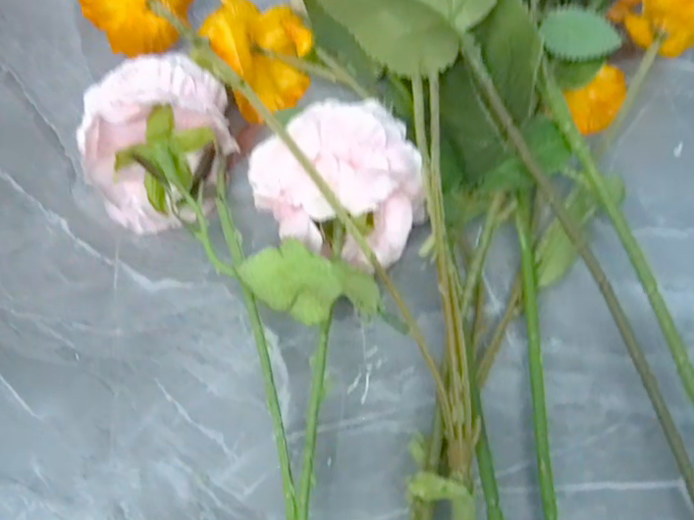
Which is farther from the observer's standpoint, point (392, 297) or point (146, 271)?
point (146, 271)

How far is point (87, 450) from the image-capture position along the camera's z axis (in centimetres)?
26.9

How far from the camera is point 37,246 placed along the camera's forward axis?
0.33 m

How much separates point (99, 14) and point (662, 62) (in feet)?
0.94

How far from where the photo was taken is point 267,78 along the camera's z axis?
1.196ft

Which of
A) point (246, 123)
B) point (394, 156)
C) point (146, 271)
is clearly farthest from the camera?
point (246, 123)

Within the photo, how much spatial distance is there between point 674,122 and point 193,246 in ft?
0.77

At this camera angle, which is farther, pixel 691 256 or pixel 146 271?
pixel 146 271

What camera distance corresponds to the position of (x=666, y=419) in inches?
9.51

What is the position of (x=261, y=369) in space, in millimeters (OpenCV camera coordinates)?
(-38, 46, 283)

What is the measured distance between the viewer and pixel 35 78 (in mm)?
400

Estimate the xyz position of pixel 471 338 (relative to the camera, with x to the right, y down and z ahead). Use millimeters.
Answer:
(49, 32, 273)

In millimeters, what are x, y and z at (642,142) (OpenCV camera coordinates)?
(135, -48, 329)

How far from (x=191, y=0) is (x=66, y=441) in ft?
0.79

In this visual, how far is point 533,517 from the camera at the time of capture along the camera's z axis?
9.51 inches

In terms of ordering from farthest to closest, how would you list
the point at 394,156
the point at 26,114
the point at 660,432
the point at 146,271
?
the point at 26,114
the point at 146,271
the point at 394,156
the point at 660,432

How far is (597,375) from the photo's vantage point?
26.9cm

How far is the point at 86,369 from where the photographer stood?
0.29 meters

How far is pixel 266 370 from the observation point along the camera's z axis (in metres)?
0.28

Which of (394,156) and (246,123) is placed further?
(246,123)

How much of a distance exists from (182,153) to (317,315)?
0.331 feet

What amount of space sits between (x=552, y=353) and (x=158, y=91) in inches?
7.80
